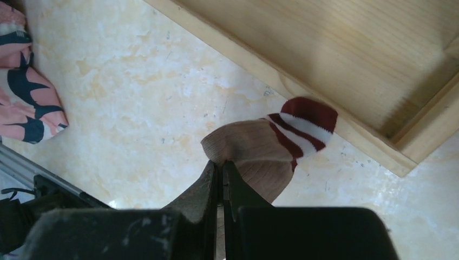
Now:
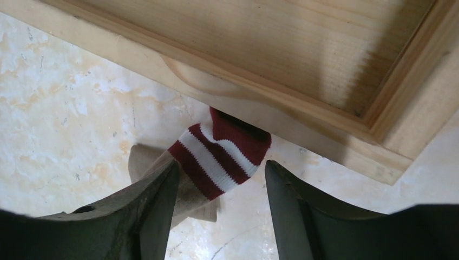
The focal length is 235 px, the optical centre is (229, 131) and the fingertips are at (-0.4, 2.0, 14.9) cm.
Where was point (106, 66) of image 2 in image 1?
[216, 68]
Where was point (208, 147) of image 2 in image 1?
[285, 126]
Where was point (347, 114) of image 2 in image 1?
[381, 134]
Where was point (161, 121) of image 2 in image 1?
[245, 113]
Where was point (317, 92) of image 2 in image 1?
[364, 116]
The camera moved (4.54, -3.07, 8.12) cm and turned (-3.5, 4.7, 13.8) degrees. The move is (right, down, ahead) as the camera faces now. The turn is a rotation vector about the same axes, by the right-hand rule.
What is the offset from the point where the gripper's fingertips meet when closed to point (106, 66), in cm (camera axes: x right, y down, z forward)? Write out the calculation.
Match in image 1: (216, 68)
Lens distortion: small
Without the rotation = (216, 68) rotated by (3.5, -4.7, -13.8) degrees = (179, 59)
Disparity in x = 179 − 106 = 73 px
Pixels from centre = 179 − 229 = -50 px
Depth = (focal length × move right − pixels from centre × move ahead) ÷ disparity = (235 × 4.54 − (-50) × 8.12) ÷ 73 = (1066.9 − (-406)) ÷ 73 = 1472.9 ÷ 73 = 20.2 cm
Right of the camera ≈ -10.7 cm
Down from the camera ≈ -5.6 cm
From the fingertips = (right, down, depth) − fingertips = (-10.7, -5.6, 20.2) − (-0.4, 2.0, 14.9) = (-10.3, -7.6, 5.3) cm
Between the fingers? no
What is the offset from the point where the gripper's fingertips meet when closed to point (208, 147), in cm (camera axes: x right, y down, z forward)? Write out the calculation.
Match in image 1: (285, 126)
Lens distortion: small
Without the rotation = (285, 126) rotated by (3.5, -4.7, -13.8) degrees = (261, 101)
Disparity in x = 261 − 208 = 53 px
Pixels from centre = 261 − 229 = 32 px
Depth = (focal length × move right − pixels from centre × move ahead) ÷ disparity = (235 × 4.54 − 32 × 8.12) ÷ 53 = (1066.9 − 259.84) ÷ 53 = 807.06 ÷ 53 = 15.2 cm
Right of the camera = (x − centre x) × depth ÷ focal length = (208 − 229) × 15.2 ÷ 235 = -1.4 cm
Down from the camera = (y − centre y) × depth ÷ focal length = (147 − 131) × 15.2 ÷ 235 = 1.0 cm
From the fingertips = (right, down, depth) − fingertips = (-1.4, 1.0, 15.2) − (-0.4, 2.0, 14.9) = (-1.0, -1.0, 0.3) cm
Between the fingers? maybe
